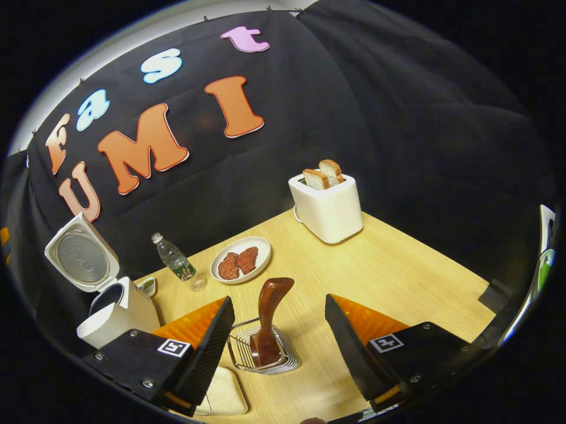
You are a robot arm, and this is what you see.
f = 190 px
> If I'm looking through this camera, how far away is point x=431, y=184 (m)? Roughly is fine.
0.58 m.
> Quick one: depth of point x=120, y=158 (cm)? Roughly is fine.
53 cm.
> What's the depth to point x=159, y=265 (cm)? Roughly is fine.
75 cm.
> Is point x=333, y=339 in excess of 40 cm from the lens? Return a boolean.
False
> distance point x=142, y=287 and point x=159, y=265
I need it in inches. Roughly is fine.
8 in.
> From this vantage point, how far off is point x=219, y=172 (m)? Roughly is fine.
0.70 m.
